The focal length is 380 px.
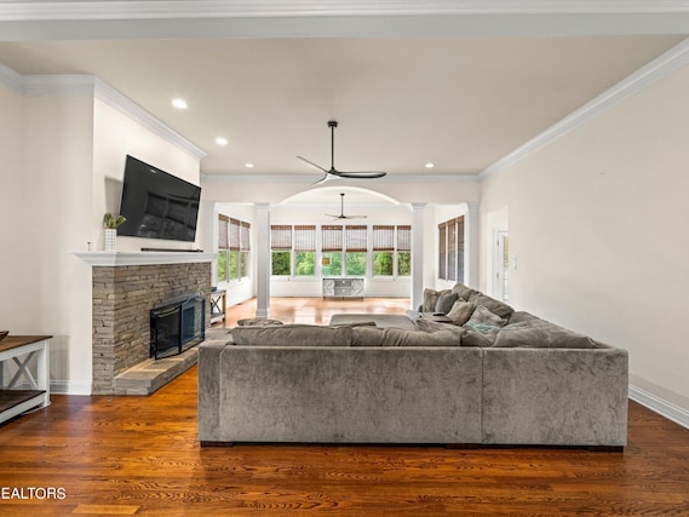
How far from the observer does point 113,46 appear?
2971mm

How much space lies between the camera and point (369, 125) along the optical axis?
15.6ft

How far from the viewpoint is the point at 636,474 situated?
2382 mm

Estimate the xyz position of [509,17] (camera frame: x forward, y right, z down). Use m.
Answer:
(1.83, 0.79, -1.15)

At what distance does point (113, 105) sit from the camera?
151 inches

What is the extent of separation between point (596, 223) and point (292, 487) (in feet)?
12.7

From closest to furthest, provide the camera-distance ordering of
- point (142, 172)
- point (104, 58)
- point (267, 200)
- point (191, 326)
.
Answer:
1. point (104, 58)
2. point (142, 172)
3. point (191, 326)
4. point (267, 200)

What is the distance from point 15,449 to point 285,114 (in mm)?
3808

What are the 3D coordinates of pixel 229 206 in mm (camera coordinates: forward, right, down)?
(9673, -2923, -1322)

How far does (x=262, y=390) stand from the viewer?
2.68 metres

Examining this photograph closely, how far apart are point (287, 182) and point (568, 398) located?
250 inches

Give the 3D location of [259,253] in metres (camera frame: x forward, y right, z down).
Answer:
(8.12, -1.81, -0.10)

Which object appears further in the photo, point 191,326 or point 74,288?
point 191,326

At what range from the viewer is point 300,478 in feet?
7.63

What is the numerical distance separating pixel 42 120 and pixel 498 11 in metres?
4.01

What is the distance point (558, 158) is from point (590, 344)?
9.76 ft

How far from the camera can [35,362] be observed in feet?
11.7

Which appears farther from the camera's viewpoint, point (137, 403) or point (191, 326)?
point (191, 326)

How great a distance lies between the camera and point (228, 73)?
11.1ft

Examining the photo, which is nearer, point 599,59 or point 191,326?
point 599,59

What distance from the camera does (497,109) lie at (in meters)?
4.27

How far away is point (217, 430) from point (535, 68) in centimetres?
390

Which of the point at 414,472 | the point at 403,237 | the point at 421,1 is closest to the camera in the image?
the point at 421,1
